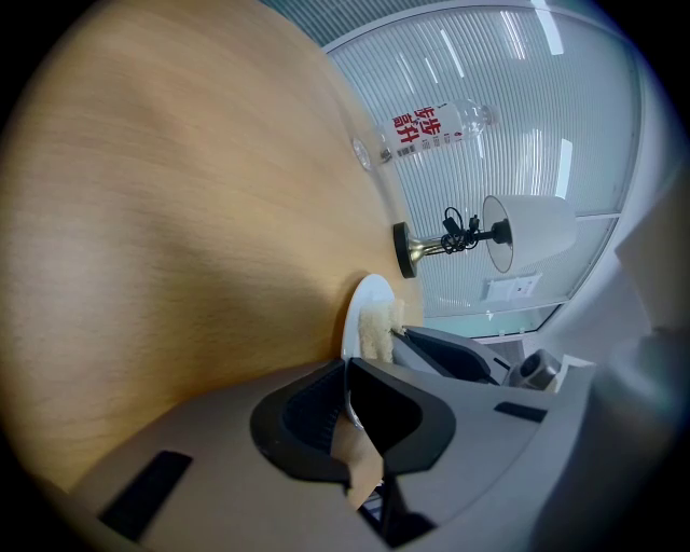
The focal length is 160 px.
Question: Based on this photo, what's the distance between point [443, 157] and point [285, 284]?
[A] 423.6 cm
[B] 927.2 cm
[C] 88.4 cm
[D] 193.5 cm
Answer: [C] 88.4 cm

Question: Kindly provide the distance between point [303, 337] and the plate near [353, 319].
[A] 4.4 cm
[B] 8.1 cm
Answer: [A] 4.4 cm

Question: Estimate how far point [376, 238] lies from point [456, 276] in the physical scene.
[A] 122.5 cm
[B] 192.0 cm
[C] 78.1 cm
[D] 300.9 cm
Answer: [A] 122.5 cm

Question: Depth reading at point [285, 284]?
[A] 2.9 cm
[B] 8.3 cm
[C] 4.9 cm
[D] 14.1 cm
Answer: [B] 8.3 cm

Question: What's farther from the viewpoint: the plate near [353, 319] or point [303, 337]?
[A] the plate near [353, 319]
[B] point [303, 337]
Answer: [A] the plate near [353, 319]

Question: I want to know how far point [456, 276] is from the camera.
[A] 71.3 cm
[B] 113.0 cm
Answer: [B] 113.0 cm

